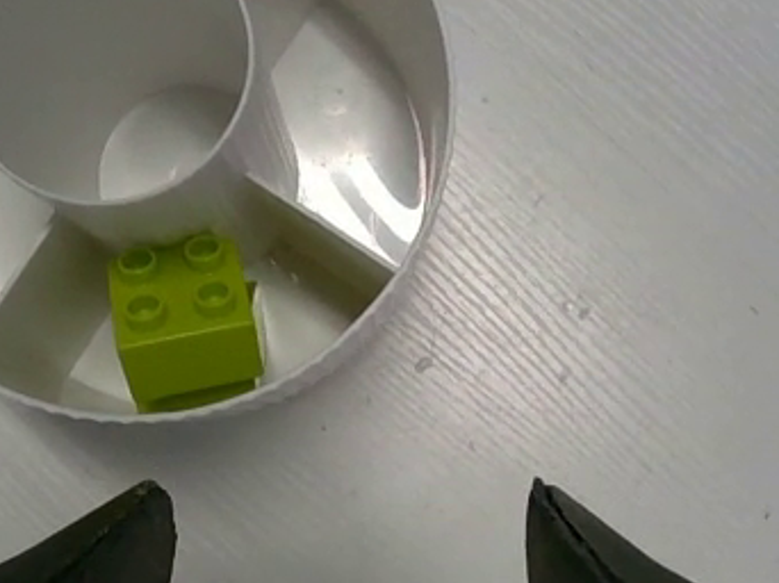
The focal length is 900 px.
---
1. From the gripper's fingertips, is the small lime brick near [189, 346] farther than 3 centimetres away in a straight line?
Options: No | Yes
Yes
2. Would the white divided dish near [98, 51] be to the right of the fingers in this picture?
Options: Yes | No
No
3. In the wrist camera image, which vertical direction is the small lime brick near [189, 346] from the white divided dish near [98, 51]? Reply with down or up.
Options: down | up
down
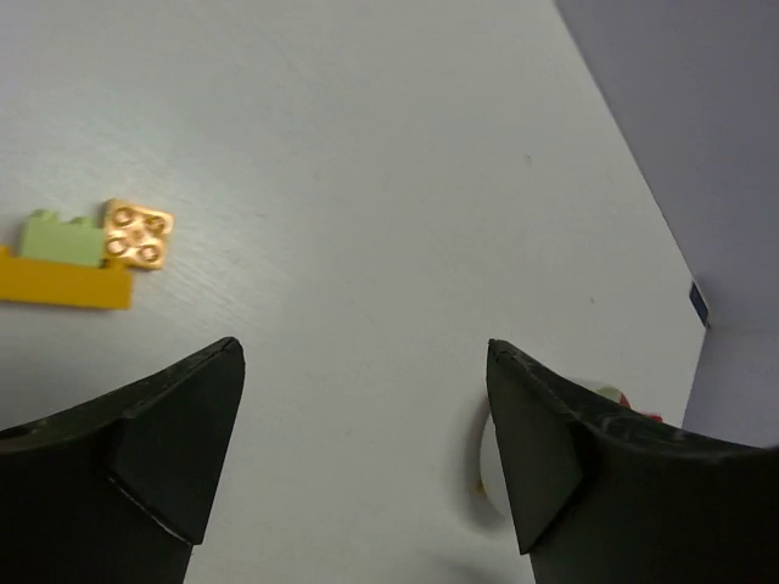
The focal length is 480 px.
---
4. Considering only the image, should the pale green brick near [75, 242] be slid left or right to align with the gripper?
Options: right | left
right
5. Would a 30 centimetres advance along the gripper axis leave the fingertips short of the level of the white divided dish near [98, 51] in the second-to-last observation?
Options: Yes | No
No
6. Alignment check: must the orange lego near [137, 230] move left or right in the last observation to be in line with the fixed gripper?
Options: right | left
right
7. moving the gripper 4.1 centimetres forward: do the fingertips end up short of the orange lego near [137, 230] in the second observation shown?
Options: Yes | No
Yes
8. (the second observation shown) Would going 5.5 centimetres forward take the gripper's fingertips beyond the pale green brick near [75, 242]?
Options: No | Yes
No
